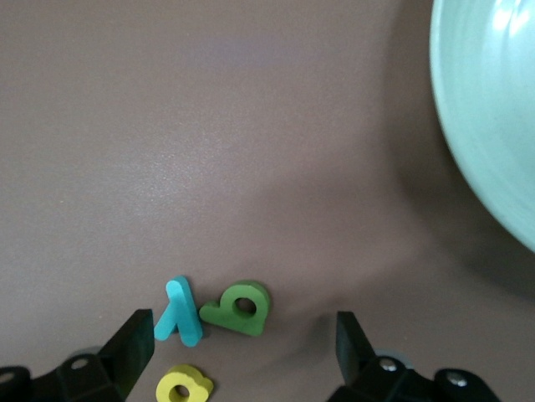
Q1. How far should the hand move laterally to line up with the blue plate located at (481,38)? Use inches. Use signs: + is right.
A1. 4.0

Q2. wrist cam: the blue plate above or below the jaws' center line, how far
Use inches. Count up as positive.
A2. 5.2

